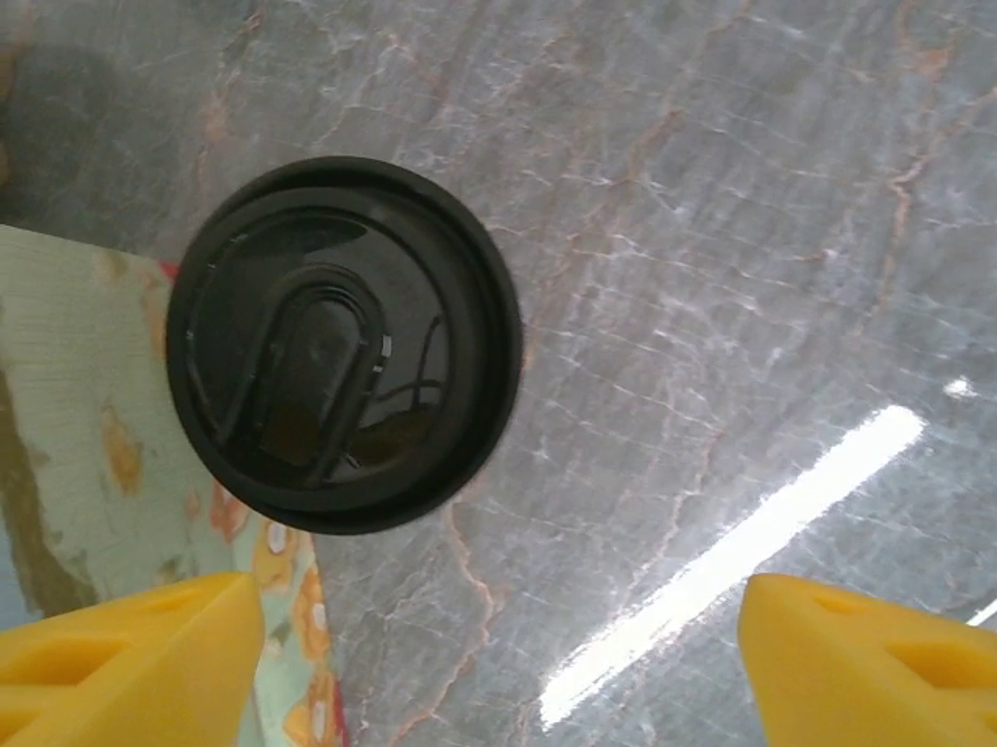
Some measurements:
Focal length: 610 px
Starting from the centre of the picture, which direction leads toward the green paper bag at pixel (78, 438), left or right?
left
Does the takeout coffee appear somewhere other than right of the photo's centre?
yes
When the green paper bag at pixel (78, 438) is dragged toward the photo's centre, which side of it leads, left or right?
right
In a right-to-left scan of the image, is the takeout coffee met after or before the midpoint?
after
